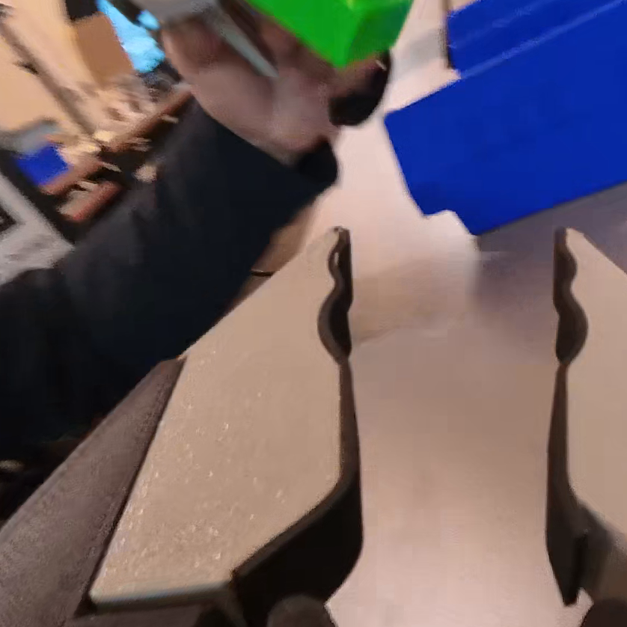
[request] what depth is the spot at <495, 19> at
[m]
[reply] About 0.470m
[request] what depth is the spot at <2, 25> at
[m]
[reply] About 2.061m
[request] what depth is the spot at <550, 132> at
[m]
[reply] About 0.317m
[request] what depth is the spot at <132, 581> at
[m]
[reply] About 0.070m
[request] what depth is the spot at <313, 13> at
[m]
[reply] About 0.171m
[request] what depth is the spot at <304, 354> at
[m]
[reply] About 0.097m
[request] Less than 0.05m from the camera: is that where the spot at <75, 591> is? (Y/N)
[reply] N
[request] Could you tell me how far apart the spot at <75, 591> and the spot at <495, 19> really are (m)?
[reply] About 0.517m
